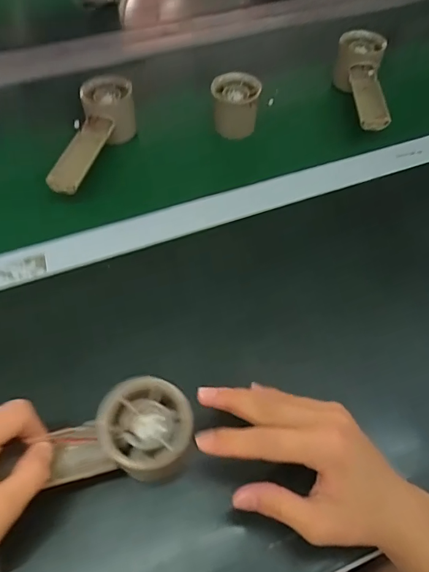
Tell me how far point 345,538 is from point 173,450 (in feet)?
0.372

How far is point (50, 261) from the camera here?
42.7 centimetres

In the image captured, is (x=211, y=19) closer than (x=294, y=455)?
No

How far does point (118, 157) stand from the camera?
2.318 ft

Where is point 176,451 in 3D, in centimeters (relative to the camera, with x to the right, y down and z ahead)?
(-2.4, 10.4, 28.3)

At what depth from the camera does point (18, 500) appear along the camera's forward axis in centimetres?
26.0

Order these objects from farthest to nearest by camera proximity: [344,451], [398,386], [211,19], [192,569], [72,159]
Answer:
[211,19], [72,159], [398,386], [192,569], [344,451]

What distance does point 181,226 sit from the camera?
1.477 ft

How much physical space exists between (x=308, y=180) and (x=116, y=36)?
395 millimetres

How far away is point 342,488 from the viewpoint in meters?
0.261

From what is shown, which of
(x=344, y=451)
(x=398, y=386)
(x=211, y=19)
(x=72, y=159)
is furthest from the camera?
(x=211, y=19)

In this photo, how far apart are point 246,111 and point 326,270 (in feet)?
0.704

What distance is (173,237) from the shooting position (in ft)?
1.456

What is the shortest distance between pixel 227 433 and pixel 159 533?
8.6 cm

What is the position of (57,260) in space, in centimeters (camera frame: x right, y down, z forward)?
(-14.9, -2.4, 42.9)

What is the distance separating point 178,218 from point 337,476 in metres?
0.290

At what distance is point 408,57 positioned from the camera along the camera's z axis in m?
0.730

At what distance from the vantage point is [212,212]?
0.460 metres

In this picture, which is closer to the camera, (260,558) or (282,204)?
(260,558)

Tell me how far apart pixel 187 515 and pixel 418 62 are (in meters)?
0.742

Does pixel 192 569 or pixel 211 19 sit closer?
pixel 192 569

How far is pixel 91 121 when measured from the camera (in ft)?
1.665

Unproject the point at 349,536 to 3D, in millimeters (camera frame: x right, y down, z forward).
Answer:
(79, 147, 264)
